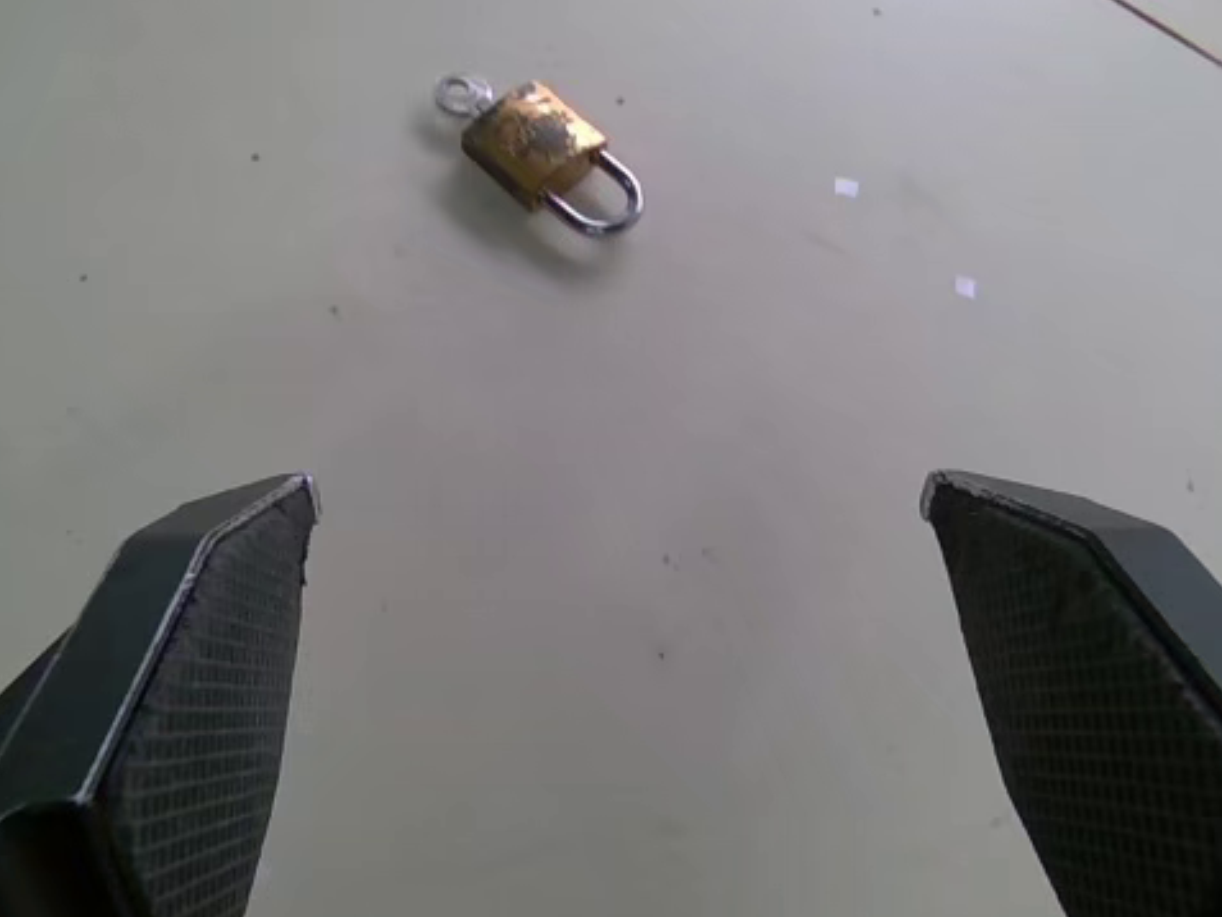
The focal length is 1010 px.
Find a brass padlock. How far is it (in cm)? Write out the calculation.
Location: (526, 139)
Opposite edges: (507, 188), (570, 111)
Apparent size = √((570 - 507)² + (188 - 111)²) = 99 px
Actual size ≈ 2.1 cm
Distance from the camera = focal length · actual size / apparent size = 1010 · 2.1 / 99 = 21.4 cm
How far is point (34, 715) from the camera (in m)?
0.061
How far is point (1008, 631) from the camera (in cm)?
8.6
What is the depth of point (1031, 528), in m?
0.081
